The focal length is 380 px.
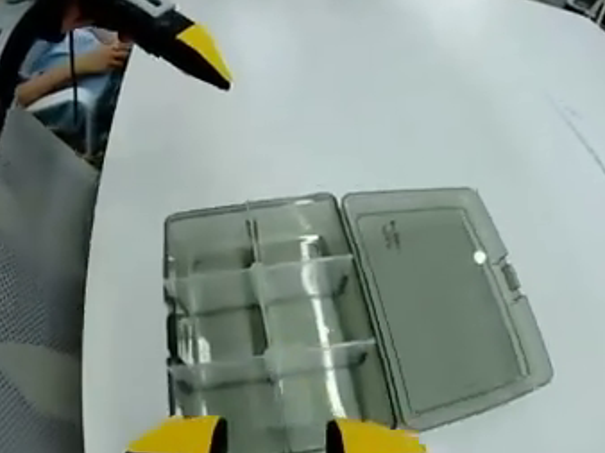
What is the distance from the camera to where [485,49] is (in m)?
0.49

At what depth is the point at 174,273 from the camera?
9.01 inches

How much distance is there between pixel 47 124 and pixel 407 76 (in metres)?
0.82

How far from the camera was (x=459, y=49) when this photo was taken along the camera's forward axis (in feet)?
1.59

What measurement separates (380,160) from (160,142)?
0.693 ft

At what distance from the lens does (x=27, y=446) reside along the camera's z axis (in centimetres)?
16.3

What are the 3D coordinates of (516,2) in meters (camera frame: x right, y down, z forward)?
(0.520, -0.544, 0.687)

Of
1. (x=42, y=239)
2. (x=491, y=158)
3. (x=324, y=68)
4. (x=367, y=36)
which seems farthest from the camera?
(x=367, y=36)

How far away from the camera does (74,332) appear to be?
0.809 feet

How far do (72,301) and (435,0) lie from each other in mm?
750

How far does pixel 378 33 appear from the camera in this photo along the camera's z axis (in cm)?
49.3

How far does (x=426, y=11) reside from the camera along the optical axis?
0.56 metres

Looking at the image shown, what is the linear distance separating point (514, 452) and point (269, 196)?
0.891 feet

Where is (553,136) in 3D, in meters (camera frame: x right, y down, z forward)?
(0.309, -0.114, 0.381)

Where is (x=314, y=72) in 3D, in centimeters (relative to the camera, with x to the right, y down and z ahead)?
(1.5, -18.1, 41.9)

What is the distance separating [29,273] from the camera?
22.8cm

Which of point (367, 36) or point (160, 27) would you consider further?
point (367, 36)

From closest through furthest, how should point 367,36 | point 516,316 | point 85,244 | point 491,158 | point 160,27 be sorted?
point 160,27
point 516,316
point 85,244
point 491,158
point 367,36

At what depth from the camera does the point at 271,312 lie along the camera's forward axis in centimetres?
24.9

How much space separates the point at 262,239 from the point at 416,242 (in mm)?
111

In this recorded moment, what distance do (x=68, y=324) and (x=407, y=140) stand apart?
343mm

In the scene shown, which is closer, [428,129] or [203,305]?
[203,305]

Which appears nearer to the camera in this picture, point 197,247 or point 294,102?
point 197,247
